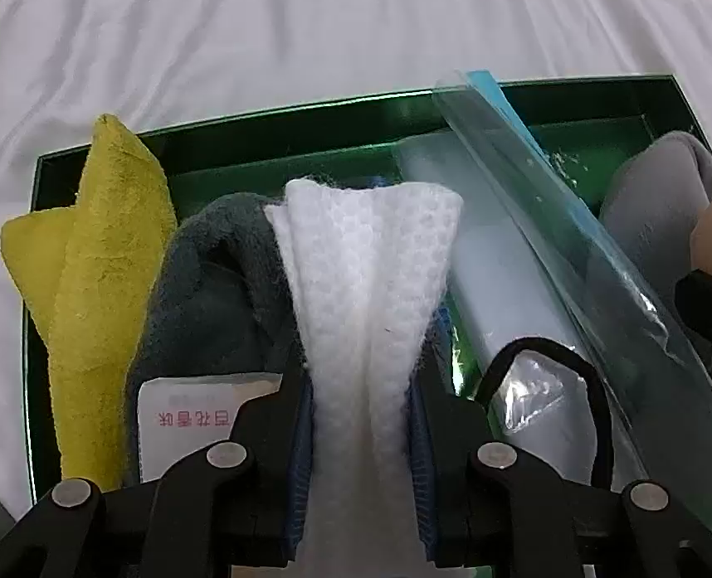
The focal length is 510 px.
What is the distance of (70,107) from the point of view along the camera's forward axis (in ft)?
0.66

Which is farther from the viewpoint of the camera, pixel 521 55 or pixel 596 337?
pixel 521 55

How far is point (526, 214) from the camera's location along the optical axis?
0.18 metres

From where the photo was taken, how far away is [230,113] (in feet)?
0.67

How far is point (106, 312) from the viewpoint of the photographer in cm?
14.6

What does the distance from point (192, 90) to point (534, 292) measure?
16.9cm

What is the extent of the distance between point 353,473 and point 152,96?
0.18m

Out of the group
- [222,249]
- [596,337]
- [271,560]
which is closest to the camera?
[271,560]

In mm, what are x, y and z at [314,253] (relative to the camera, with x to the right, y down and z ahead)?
(-9, -8, 115)

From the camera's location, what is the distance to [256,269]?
5.53 inches

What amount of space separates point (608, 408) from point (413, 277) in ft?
0.34

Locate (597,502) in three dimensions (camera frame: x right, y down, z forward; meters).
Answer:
(0.039, 0.036, 0.072)

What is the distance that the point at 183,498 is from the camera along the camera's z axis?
0.07 m

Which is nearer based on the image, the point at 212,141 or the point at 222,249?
the point at 222,249

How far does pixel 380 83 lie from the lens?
0.21 m

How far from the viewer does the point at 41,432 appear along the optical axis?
151 mm

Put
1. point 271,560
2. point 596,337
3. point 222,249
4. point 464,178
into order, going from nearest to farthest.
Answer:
point 271,560 < point 222,249 < point 596,337 < point 464,178

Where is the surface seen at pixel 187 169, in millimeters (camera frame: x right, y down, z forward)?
(-70, -48, 199)

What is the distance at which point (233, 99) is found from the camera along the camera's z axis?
20.6 centimetres

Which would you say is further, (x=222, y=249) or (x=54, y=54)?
(x=54, y=54)

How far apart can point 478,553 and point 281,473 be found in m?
0.03

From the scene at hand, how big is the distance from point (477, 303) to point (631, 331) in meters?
0.06

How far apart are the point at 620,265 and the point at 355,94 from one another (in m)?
0.13
